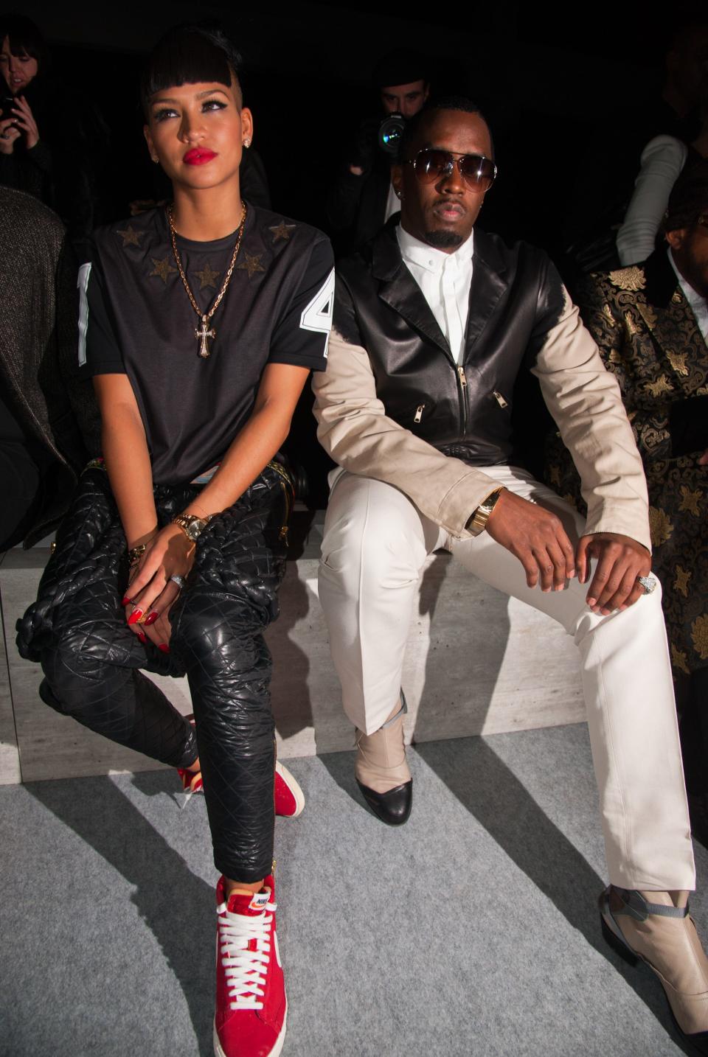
Range to the white trousers located at 605,650? It's 1.33 m away.
Whats the length of the aviator sunglasses located at 445,165 It's 0.15 m long.
Which is farther from the spot the photo was taken from, the beige ankle boot located at 386,769 or the white shoelace located at 245,959? The beige ankle boot, I'd say.
